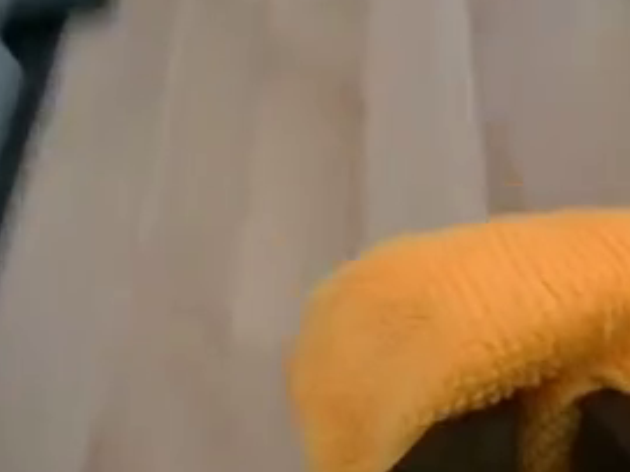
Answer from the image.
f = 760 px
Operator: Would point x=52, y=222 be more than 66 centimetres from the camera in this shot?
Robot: no
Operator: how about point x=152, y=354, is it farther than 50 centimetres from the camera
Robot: no
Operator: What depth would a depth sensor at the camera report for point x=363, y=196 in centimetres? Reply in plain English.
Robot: In camera coordinates, point x=363, y=196 has a depth of 28.8 centimetres.
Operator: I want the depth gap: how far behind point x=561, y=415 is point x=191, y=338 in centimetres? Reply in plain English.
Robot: The difference in camera distance, point x=191, y=338 minus point x=561, y=415, is 18.9 centimetres.
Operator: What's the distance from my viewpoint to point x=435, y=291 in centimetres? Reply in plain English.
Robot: The range from the camera to point x=435, y=291 is 10.3 centimetres.
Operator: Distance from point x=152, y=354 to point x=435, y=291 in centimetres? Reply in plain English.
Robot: The actual distance between point x=435, y=291 and point x=152, y=354 is close to 19.2 centimetres.
